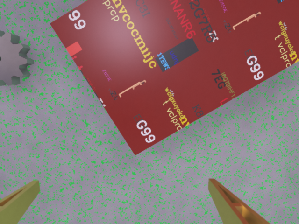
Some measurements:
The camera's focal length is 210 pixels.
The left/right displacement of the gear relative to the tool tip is 0.098 m left.
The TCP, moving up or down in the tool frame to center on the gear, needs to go 0.066 m up.
